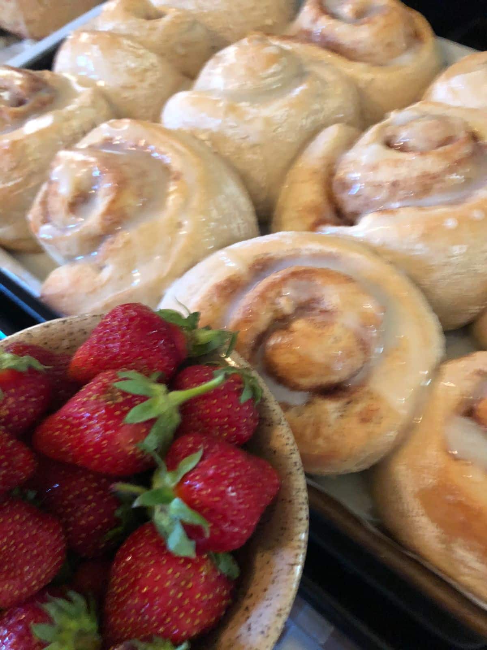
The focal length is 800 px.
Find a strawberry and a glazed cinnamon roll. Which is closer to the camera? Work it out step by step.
Strawberry: at (114, 422), depth ≈ 23.2 cm
Glazed cinnamon roll: at (322, 338), depth ≈ 31.5 cm
Comparison: 23.2 < 31.5
Answer: strawberry
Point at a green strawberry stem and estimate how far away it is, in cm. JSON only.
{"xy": [159, 407], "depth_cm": 23.3}
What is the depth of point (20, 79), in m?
0.41
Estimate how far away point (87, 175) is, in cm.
36.9
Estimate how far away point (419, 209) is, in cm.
34.7
